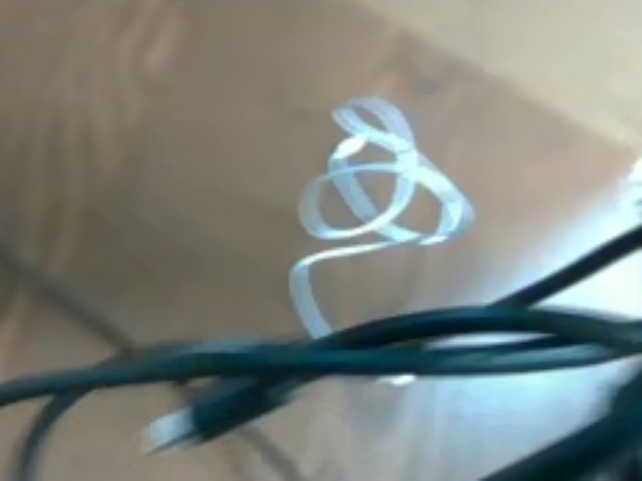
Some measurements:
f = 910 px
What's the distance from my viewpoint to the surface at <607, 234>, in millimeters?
It's roughly 831 millimeters from the lens.
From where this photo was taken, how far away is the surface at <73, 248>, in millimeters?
Depth: 506 millimeters.
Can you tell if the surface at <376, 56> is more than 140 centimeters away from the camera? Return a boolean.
False
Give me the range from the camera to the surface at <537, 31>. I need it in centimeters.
Maybe 91.1 centimeters.
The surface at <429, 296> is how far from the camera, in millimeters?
644 millimeters from the camera.
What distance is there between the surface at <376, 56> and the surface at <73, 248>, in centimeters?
42.2 centimeters or so.
